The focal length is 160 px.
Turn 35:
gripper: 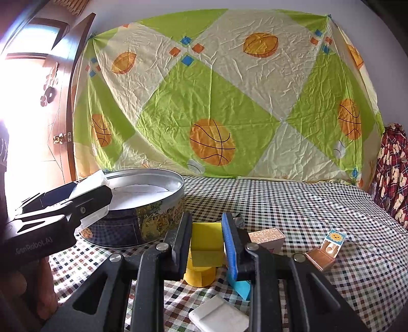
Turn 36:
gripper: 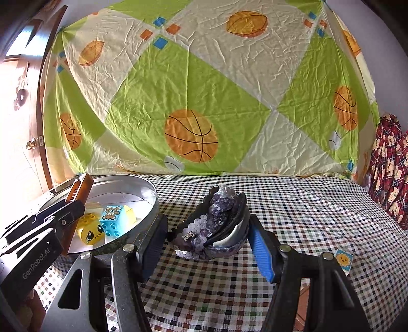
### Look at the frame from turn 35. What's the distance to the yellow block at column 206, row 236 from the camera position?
10.2 centimetres

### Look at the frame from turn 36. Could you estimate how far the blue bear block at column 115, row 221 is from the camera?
18.9 centimetres

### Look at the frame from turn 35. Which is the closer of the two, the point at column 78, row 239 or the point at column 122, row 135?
The point at column 78, row 239

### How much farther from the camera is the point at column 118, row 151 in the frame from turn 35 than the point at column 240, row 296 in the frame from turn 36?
47.2 centimetres

